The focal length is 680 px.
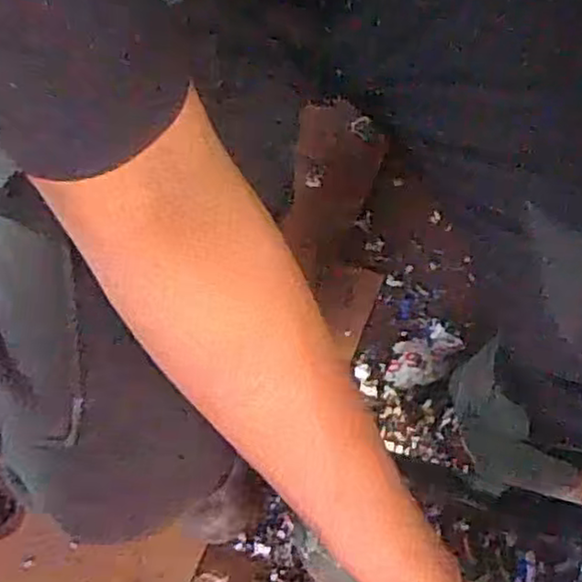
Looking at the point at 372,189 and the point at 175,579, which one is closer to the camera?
the point at 175,579

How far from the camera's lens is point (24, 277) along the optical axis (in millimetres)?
378

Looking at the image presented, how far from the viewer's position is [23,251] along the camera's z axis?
0.377m

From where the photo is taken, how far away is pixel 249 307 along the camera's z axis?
0.324 metres

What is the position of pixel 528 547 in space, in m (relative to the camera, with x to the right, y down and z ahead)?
(0.173, 0.187, 0.481)

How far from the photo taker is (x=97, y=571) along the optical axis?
83.8cm

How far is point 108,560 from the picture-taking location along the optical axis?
84.1 cm

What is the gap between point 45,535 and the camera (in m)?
0.859

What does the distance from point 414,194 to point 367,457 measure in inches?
25.30

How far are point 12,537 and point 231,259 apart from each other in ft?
2.276

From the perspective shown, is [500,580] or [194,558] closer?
[500,580]

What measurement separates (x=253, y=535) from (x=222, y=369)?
57.5 cm

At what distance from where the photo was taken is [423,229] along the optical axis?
931 mm

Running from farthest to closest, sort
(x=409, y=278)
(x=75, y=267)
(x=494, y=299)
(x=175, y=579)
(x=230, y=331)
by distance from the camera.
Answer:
(x=409, y=278), (x=175, y=579), (x=494, y=299), (x=75, y=267), (x=230, y=331)

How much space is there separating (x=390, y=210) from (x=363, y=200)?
0.042m

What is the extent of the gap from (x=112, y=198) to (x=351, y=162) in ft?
2.374

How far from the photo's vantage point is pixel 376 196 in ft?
3.170

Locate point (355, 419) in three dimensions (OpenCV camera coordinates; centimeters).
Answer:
(3.5, 6.9, 36.2)

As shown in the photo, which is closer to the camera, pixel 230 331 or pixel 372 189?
pixel 230 331

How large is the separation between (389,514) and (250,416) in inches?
3.81

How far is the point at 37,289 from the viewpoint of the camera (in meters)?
0.373

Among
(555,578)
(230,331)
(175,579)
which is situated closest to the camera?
(230,331)

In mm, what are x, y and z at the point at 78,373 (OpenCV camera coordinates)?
(-109, 42, 359)
